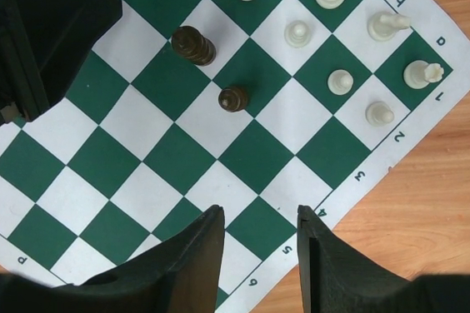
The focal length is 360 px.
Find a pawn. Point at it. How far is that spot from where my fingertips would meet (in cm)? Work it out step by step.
Where the fingertips would meet: at (259, 214), depth ≈ 14.9 cm
Pawn: at (233, 98), depth ≈ 20.1 cm
Ahead = object depth - fingertip depth = 20.1 - 14.9 = 5.2 cm
Right of the fingertips ≈ -1.7 cm
Down from the fingertips ≈ -5.8 cm
Distance = √(ahead² + right² + down²) = √(5.2² + (-1.7)² + (-5.8)²) = 8.0 cm
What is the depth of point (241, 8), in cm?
22.6
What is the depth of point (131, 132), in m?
0.241
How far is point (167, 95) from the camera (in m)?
0.236
